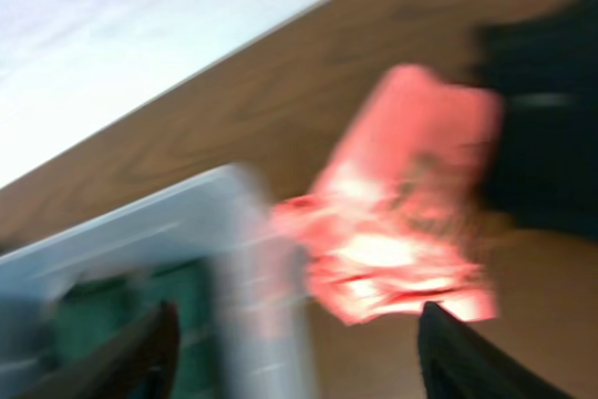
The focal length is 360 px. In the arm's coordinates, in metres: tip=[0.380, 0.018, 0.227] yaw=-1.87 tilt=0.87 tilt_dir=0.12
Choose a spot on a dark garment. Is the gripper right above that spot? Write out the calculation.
Dark garment: pixel (568, 133)
Going straight down, the gripper lands at: (422, 327)
Gap right in the picture ≈ 0.130 m
Gap up in the picture ≈ 0.150 m
Picture right, in the arm's axes = (cos(yaw), sin(yaw)) = (cos(-1.87), sin(-1.87)) = (-0.295, -0.956)
Picture up, in the arm's axes = (-sin(yaw), cos(yaw)) = (0.956, -0.295)
Move = gap right · picture right + gap up · picture up = 0.130 · (-0.295, -0.956) + 0.150 · (0.956, -0.295) = (0.105, -0.169) m
Target = tip + move = (0.380, 0.018) + (0.105, -0.169) = (0.485, -0.151) m
Length of the move = √(0.105² + (-0.169)²) = 0.199 m
Lined up (within 0.02 m)? 0.199 ≥ 0.02, so no
